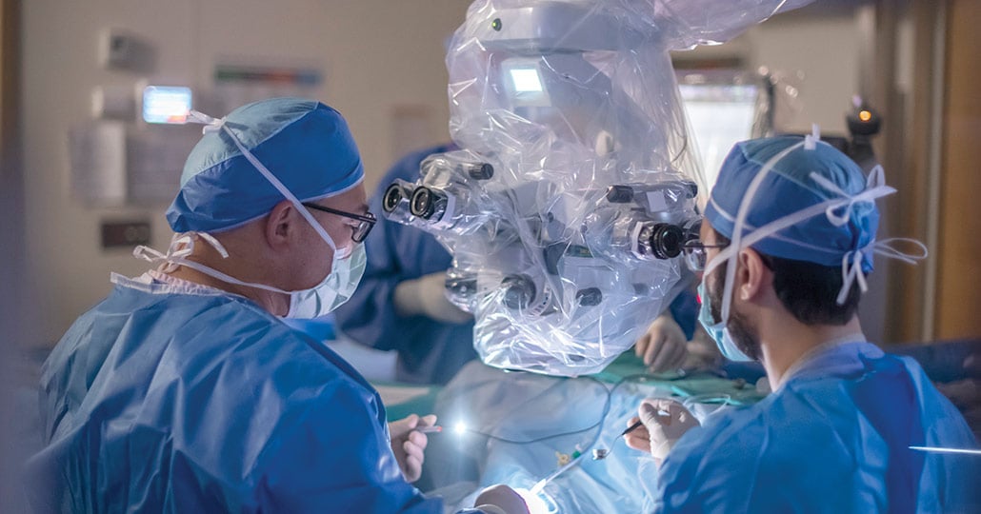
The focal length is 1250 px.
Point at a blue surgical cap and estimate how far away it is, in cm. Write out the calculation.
Pixel: (274, 146)
Edges: (167, 210), (348, 129)
Size in the image = sqrt((348 - 167)**2 + (210 - 129)**2) = 198 px
Physical size ~ 21.9 cm
Depth = focal length * physical size / size in the image = 1250 * 21.9 / 198 = 138.3 cm
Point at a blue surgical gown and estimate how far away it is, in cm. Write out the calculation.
Pixel: (382, 281)
Edges: (393, 165), (417, 383)
Size in the image = sqrt((417 - 393)**2 + (383 - 165)**2) = 219 px
Physical size ~ 34.8 cm
Depth = focal length * physical size / size in the image = 1250 * 34.8 / 219 = 198.6 cm
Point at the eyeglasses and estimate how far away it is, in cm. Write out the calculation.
Pixel: (361, 220)
Edges: (303, 202), (370, 228)
Size in the image = sqrt((370 - 303)**2 + (228 - 202)**2) = 72 px
Physical size ~ 8.5 cm
Depth = focal length * physical size / size in the image = 1250 * 8.5 / 72 = 147.6 cm
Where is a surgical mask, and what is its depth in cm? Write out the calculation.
Pixel: (298, 299)
Edges: (137, 247), (353, 291)
Size in the image = sqrt((353 - 137)**2 + (291 - 247)**2) = 220 px
Physical size ~ 26.5 cm
Depth = focal length * physical size / size in the image = 1250 * 26.5 / 220 = 150.6 cm
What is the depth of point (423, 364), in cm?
200.8
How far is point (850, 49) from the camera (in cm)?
262.9
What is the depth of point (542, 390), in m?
1.674
